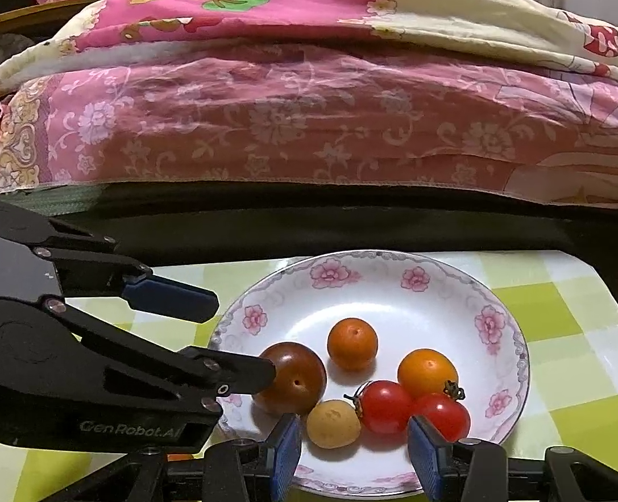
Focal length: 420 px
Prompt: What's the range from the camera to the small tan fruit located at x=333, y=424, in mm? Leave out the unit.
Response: 194

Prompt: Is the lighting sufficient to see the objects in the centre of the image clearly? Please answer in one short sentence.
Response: Yes, the objects in the centre are lit well enough to be seen clearly.

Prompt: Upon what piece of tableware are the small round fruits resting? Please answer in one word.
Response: Plate

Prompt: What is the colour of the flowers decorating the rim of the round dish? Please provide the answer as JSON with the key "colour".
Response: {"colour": "pink"}

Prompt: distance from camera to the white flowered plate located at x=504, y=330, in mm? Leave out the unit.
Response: 227

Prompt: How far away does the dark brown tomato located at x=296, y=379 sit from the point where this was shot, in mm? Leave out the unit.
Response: 204

